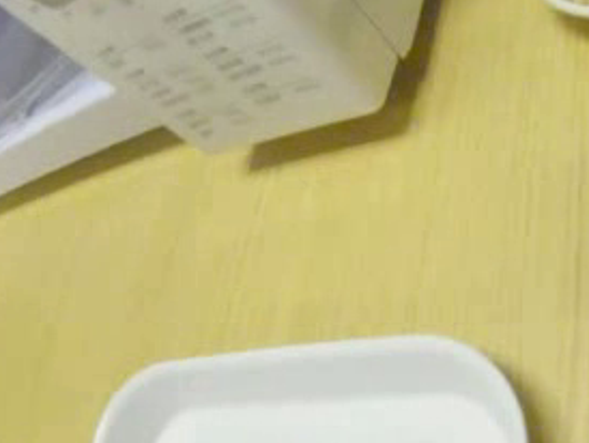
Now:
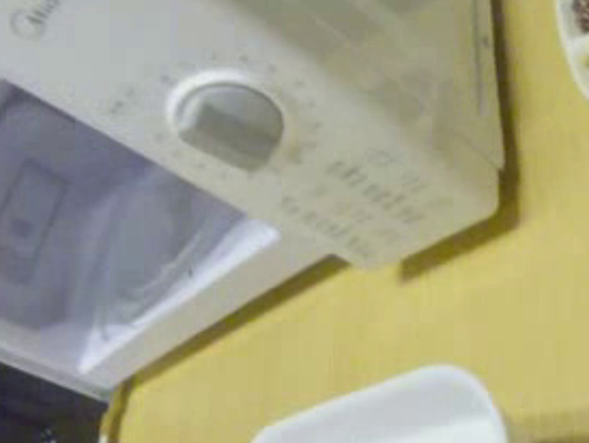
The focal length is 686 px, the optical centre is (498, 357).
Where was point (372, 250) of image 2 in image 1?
[212, 128]
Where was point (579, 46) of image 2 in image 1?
out of view
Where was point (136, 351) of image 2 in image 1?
out of view
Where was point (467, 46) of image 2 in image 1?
out of view
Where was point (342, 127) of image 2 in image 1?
out of view
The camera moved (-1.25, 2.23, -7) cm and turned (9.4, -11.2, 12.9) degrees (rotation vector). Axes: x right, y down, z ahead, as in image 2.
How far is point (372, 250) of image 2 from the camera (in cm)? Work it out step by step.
In image 1: (212, 128)
Lens distortion: too large to triangulate
Depth ≈ 32.0 cm
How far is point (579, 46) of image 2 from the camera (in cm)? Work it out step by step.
In image 1: out of view, so can't triangulate
Depth ≈ 31.0 cm
